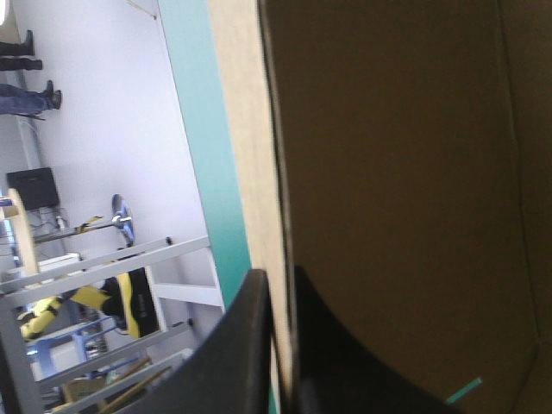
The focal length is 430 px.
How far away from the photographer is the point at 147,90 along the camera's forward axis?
242.4 cm

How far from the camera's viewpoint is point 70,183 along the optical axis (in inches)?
154.08

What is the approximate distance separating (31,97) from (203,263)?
2.58 metres

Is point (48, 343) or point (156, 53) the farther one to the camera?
point (48, 343)

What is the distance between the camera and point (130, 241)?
120.55 inches

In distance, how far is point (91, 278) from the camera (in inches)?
58.67

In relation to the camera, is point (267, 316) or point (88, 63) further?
point (88, 63)

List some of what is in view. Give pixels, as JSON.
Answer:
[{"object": "box", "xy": [389, 172]}]

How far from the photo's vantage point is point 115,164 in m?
3.01

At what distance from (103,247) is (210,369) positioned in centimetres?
381.7

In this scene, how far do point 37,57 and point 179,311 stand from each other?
2.73 metres

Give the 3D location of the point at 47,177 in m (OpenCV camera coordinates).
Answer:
(-2.274, -0.085, 4.343)

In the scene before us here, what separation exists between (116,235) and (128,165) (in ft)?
2.51

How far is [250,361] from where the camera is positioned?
0.07m

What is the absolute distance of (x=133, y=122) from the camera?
265.4 cm

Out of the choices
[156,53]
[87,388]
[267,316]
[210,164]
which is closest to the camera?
[267,316]

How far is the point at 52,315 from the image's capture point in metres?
2.90

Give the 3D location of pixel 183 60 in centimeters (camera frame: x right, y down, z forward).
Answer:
(-4.7, -6.6, 22.6)
